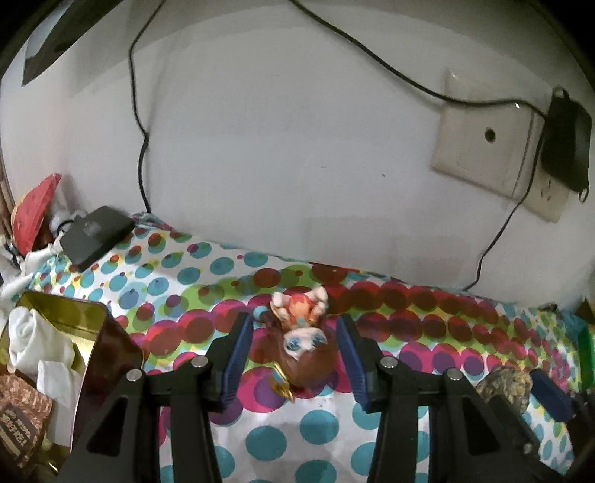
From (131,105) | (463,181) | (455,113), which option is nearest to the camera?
(455,113)

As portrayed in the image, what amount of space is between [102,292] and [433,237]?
33.3 cm

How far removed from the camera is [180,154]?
19.5 centimetres

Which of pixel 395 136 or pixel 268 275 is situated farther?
pixel 268 275

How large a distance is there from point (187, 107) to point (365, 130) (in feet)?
0.522

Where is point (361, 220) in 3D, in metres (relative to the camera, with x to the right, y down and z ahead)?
(0.058, -0.031, 0.190)

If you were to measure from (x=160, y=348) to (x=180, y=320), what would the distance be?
0.100 feet

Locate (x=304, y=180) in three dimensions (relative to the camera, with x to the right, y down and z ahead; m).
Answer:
(0.009, -0.063, 0.182)

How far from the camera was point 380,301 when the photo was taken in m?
0.192

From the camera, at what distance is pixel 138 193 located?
245 mm

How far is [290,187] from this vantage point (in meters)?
0.189

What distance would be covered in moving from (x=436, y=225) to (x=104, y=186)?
0.440 meters

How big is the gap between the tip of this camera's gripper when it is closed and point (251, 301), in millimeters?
69

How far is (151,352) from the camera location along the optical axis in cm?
14.2

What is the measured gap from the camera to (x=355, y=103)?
0.433 feet

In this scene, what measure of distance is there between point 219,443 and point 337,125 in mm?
230

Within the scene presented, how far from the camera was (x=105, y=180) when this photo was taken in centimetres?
24.7

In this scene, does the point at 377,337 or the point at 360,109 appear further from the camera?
the point at 377,337

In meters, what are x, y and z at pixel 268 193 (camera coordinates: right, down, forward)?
(-0.023, -0.056, 0.199)

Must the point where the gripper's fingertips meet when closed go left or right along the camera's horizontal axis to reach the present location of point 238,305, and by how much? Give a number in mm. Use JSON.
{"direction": "left", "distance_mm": 46}

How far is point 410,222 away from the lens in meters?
0.176

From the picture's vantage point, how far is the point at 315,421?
0.379ft

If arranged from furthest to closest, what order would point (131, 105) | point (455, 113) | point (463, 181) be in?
point (131, 105), point (463, 181), point (455, 113)

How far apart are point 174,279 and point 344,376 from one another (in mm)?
175

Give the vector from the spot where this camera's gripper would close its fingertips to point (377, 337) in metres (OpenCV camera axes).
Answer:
(0.066, 0.030, 0.033)

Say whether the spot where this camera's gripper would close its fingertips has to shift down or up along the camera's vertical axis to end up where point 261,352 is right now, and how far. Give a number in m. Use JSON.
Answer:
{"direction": "down", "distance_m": 0.034}

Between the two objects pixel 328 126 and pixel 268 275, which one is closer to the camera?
pixel 328 126
